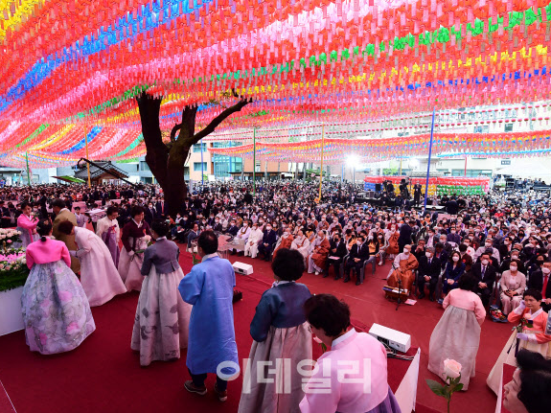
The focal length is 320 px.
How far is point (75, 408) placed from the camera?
306 centimetres

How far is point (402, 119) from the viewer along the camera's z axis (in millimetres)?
13131

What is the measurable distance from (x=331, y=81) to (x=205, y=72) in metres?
2.70

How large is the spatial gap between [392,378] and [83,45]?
6.23 metres

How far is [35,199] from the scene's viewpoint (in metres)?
17.0

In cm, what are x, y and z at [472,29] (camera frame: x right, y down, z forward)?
(285, -256, 446)

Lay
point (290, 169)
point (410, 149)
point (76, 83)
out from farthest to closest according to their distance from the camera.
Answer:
point (290, 169) > point (410, 149) > point (76, 83)

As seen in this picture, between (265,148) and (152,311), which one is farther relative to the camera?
(265,148)

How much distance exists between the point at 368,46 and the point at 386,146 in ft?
44.6

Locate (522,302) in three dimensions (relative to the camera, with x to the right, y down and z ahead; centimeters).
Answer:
(283, 110, 351)

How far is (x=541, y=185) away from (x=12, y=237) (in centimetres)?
3861

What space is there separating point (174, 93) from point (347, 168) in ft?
133

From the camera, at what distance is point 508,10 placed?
3304 millimetres

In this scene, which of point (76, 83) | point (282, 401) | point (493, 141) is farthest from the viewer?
point (493, 141)

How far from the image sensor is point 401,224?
9340mm

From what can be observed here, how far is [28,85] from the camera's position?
25.5 ft

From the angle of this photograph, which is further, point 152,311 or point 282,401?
point 152,311

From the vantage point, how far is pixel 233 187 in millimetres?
27543

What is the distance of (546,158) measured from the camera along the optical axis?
3009cm

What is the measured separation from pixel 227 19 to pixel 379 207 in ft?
50.8

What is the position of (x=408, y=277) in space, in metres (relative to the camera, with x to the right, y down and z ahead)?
(2.66, 1.41, 6.23)

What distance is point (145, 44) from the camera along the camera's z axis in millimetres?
4927

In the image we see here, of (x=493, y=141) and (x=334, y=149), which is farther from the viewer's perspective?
(x=334, y=149)
